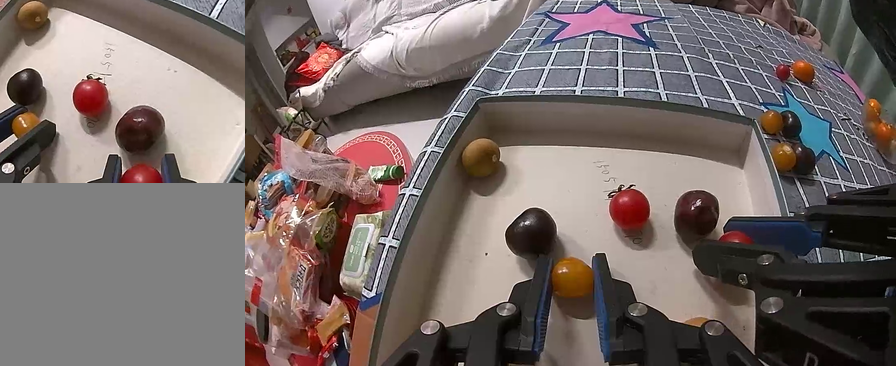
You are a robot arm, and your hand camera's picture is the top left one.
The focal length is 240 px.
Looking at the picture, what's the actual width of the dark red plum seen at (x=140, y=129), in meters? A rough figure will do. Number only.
0.03
